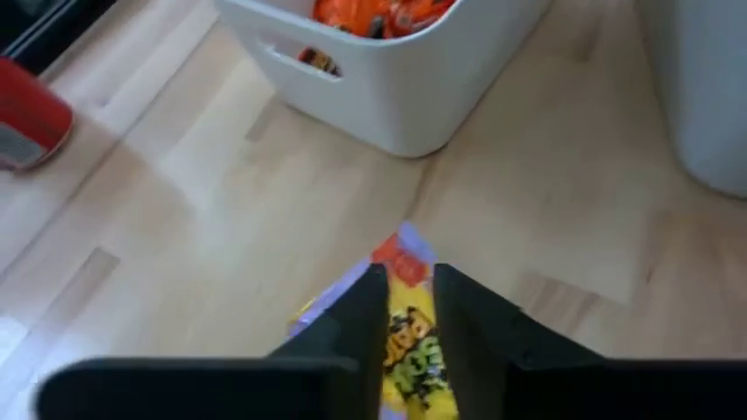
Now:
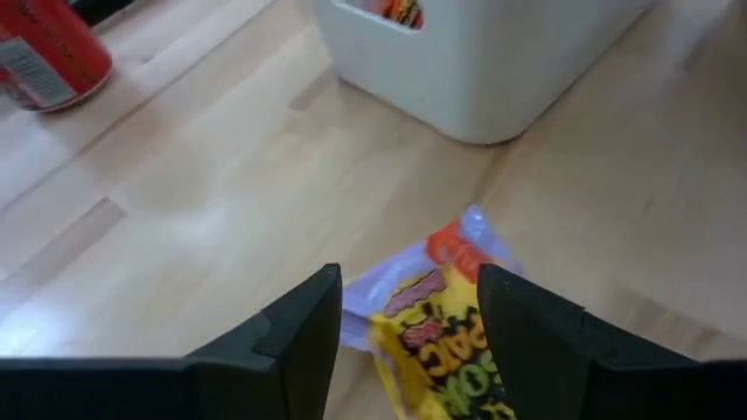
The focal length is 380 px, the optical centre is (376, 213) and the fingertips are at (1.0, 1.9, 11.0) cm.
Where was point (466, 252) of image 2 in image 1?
[403, 261]
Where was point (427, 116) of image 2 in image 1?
[366, 138]
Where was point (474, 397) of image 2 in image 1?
[417, 375]
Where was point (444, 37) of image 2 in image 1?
[364, 86]
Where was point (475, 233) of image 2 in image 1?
[410, 245]
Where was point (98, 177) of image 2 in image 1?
[90, 225]
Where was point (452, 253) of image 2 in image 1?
[392, 263]
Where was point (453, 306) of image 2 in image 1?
[397, 307]
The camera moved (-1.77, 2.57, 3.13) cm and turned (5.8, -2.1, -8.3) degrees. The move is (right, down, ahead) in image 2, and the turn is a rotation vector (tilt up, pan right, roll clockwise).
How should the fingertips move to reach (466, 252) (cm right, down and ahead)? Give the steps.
In image 1: (403, 261)
Lens distortion: small
With the camera's turn undone = (403, 261) rotated by (-5.8, 2.1, 8.3) degrees = (407, 305)
Parallax in x = 407 - 466 = -59 px
Pixels from centre = 407 - 376 = 31 px
Depth = (focal length * move right - pixels from centre * move ahead) / parallax = (380 * (-1.77) - 31 * 3.13) / (-59) = (-672.6 - 97.03) / (-59) = -769.63 / (-59) = 13.0 cm
Right of the camera = (x - centre x) * depth / focal length = (466 - 376) * 13.0 / 380 = 3.1 cm
Down from the camera = (y - centre y) * depth / focal length = (252 - 213) * 13.0 / 380 = 1.3 cm
Offset = (right, down, depth) - fingertips = (3.1, 1.3, 13.0) - (1.0, 1.9, 11.0) = (2.1, -0.6, 2.0) cm
Would the fingertips close on that exact spot? no
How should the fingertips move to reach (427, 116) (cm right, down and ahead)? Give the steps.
In image 1: (366, 138)
Lens distortion: small
With the camera's turn undone = (366, 138) rotated by (-5.8, 2.1, 8.3) degrees = (388, 178)
Parallax in y = 178 - 116 = 62 px
Pixels from centre = 178 - 213 = -35 px
Depth = (focal length * move down - pixels from centre * move ahead) / parallax = (380 * 2.57 - (-35) * 3.13) / 62 = (976.6 - (-109.55)) / 62 = 1086.15 / 62 = 17.5 cm
Right of the camera = (x - centre x) * depth / focal length = (427 - 376) * 17.5 / 380 = 2.3 cm
Down from the camera = (y - centre y) * depth / focal length = (116 - 213) * 17.5 / 380 = -4.5 cm
Offset = (right, down, depth) - fingertips = (2.3, -4.5, 17.5) - (1.0, 1.9, 11.0) = (1.3, -6.4, 6.5) cm
Would the fingertips close on that exact spot? no
